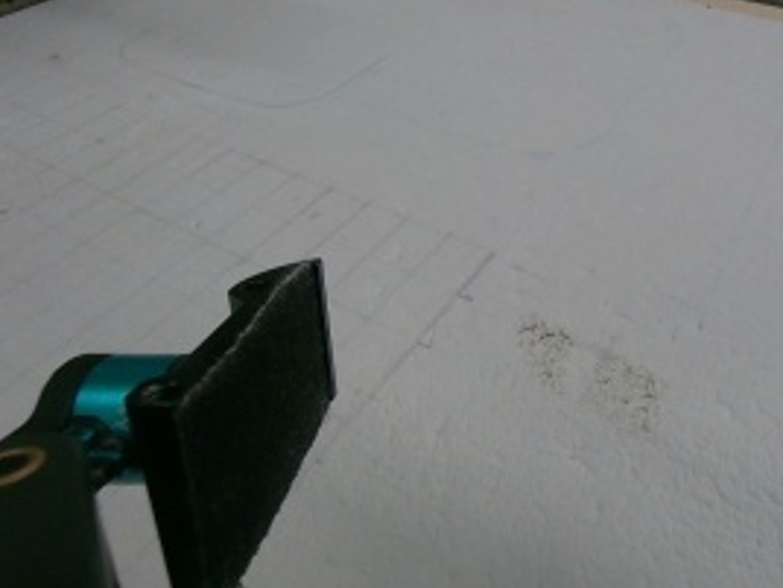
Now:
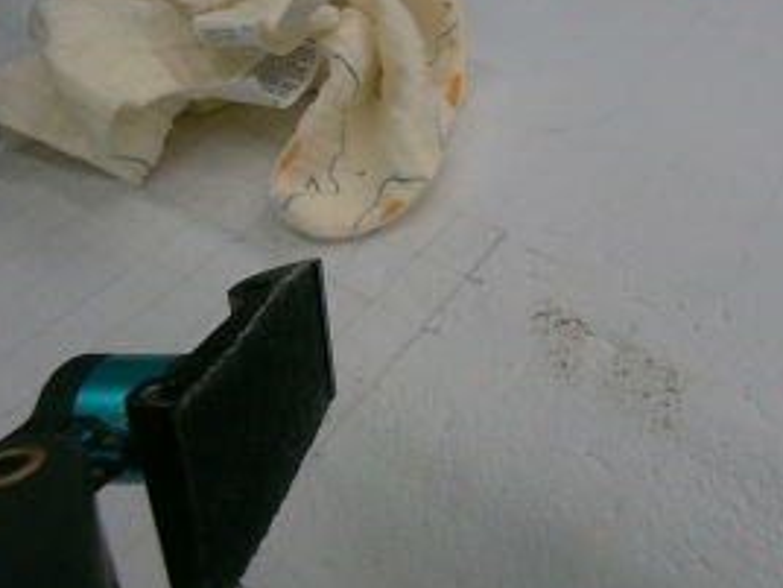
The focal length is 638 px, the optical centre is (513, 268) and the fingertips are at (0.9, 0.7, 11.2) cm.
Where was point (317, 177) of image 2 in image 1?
[315, 203]
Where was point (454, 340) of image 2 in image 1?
[446, 353]
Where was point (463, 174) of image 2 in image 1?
[453, 197]
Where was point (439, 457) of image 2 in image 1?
[433, 462]
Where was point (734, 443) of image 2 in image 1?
[708, 444]
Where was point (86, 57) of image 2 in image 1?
[97, 92]
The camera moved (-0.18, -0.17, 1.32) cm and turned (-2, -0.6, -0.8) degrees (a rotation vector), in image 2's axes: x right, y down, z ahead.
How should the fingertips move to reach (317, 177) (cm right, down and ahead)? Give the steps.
Same point in image 1: (315, 203)
Lens distortion: small
Without the rotation = (315, 203) rotated by (2, 0.6, 0.8) degrees = (323, 178)
Shift in x = 323 - 317 = 6 px, too small to triangulate
Estimated depth: about 22.1 cm
Right of the camera = (x - centre x) * depth / focal length = (317 - 513) * 22.1 / 638 = -6.8 cm
Down from the camera = (y - centre y) * depth / focal length = (177 - 268) * 22.1 / 638 = -3.2 cm
From the fingertips = (right, down, depth) - fingertips = (-6.8, -3.2, 22.1) - (0.9, 0.7, 11.2) = (-7.7, -3.9, 10.9) cm
Between the fingers? no
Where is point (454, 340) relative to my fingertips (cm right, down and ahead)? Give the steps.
Same point in image 1: (446, 353)
Lens distortion: small, but the point shifts too little to triangulate reliably
Estimated depth: about 18.7 cm
Right of the camera = (x - centre x) * depth / focal length = (454 - 513) * 18.7 / 638 = -1.7 cm
Down from the camera = (y - centre y) * depth / focal length = (340 - 268) * 18.7 / 638 = 2.1 cm
From the fingertips = (right, down, depth) - fingertips = (-1.7, 2.1, 18.7) - (0.9, 0.7, 11.2) = (-2.6, 1.4, 7.5) cm
Between the fingers? no
